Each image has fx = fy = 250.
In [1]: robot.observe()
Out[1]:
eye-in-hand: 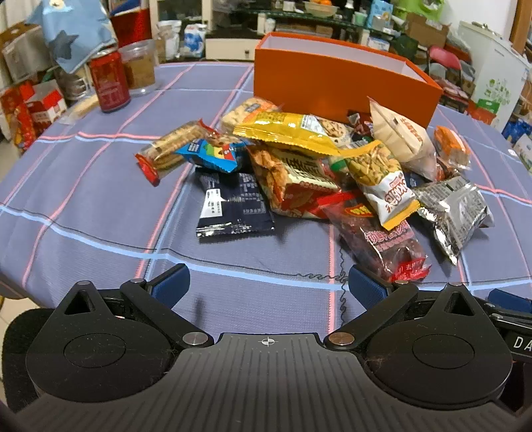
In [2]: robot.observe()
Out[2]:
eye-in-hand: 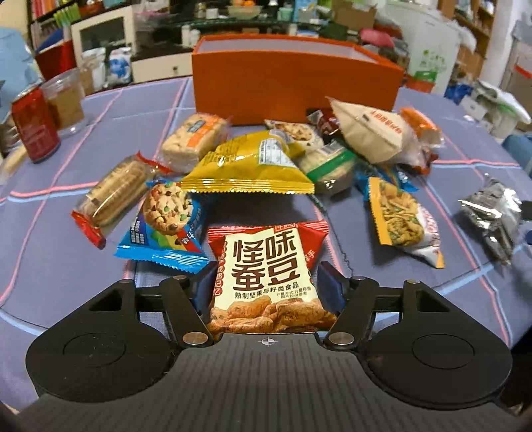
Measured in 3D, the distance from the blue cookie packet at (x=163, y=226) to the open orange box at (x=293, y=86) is 0.224 m.
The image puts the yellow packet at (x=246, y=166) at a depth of 0.174 m.
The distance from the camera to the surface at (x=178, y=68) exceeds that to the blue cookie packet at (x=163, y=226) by 1.094 m.
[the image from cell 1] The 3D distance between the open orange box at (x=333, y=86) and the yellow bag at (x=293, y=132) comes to 0.157 m.
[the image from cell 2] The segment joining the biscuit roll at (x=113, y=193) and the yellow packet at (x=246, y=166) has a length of 0.125 m.
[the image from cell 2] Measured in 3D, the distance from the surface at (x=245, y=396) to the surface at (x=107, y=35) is 1.881 m.
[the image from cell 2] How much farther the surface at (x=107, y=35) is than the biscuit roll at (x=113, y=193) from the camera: 0.857 m.
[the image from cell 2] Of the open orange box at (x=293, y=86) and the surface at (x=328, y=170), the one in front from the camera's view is the surface at (x=328, y=170).
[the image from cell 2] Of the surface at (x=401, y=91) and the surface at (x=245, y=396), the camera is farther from the surface at (x=401, y=91).
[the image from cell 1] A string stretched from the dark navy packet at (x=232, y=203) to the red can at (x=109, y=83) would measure 0.342 m.
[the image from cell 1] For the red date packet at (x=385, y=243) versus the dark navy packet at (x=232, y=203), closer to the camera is the red date packet.
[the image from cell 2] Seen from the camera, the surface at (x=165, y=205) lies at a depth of 0.171 m.
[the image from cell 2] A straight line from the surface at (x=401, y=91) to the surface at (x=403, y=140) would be 0.456 m long.
